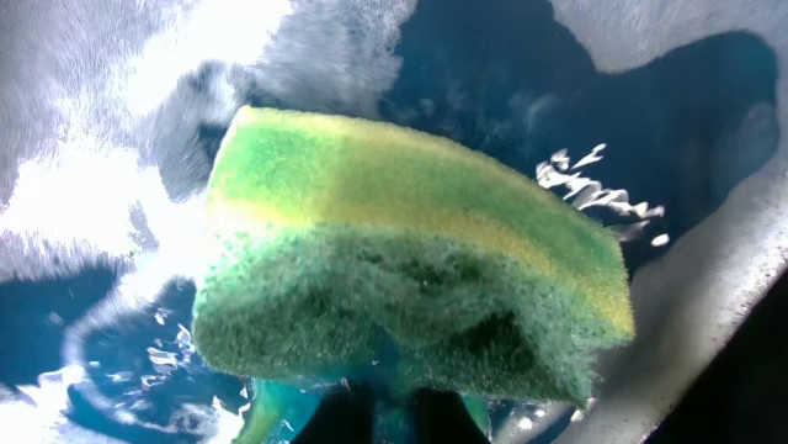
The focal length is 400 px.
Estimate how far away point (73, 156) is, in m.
0.075
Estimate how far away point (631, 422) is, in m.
0.104
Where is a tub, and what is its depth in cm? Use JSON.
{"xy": [640, 111], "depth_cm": 7.2}
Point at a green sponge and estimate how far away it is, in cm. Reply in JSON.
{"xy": [406, 271], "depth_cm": 5.9}
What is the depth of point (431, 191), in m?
0.061
